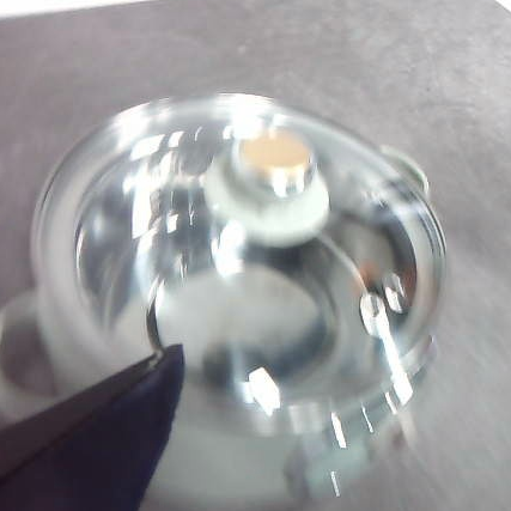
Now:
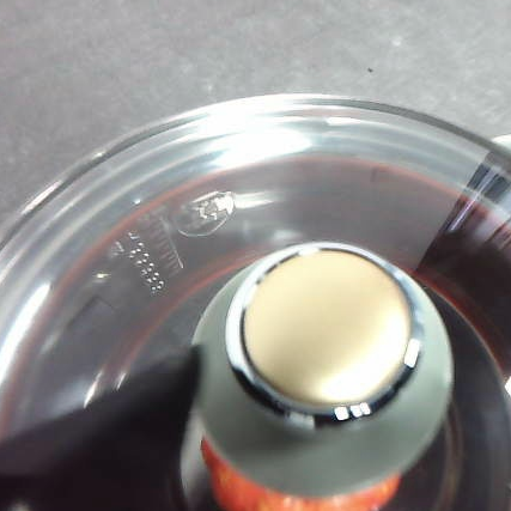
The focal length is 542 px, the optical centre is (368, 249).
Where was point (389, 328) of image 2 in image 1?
[304, 163]
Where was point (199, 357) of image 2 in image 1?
on the gripper
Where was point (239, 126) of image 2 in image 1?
[227, 110]
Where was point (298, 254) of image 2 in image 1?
[265, 132]
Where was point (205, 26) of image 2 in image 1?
[188, 86]
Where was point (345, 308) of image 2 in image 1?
[284, 153]
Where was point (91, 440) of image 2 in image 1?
on the gripper
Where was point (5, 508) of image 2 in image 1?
on the gripper
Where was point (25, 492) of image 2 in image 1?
on the gripper
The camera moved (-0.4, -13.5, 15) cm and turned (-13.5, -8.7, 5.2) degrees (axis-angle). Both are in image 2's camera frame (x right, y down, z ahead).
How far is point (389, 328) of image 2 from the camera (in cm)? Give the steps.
Same point in image 1: (304, 163)
Lens distortion: small
Without the rotation = (304, 163) rotated by (13.5, 8.7, -5.2) degrees = (371, 28)
Shift in y = 28 - 328 = -300 px
Pixels from centre = 28 - 249 = -221 px
Depth = (focal length * move down - pixels from centre * move ahead) / shift = (542 * (-13.5) - (-221) * 15) / (-300) = (-7317 - (-3315)) / (-300) = -4002 / (-300) = 13.3 cm
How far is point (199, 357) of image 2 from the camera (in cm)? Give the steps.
Same point in image 1: it moves with the camera, so can't triangulate
Estimated depth: about 12.7 cm
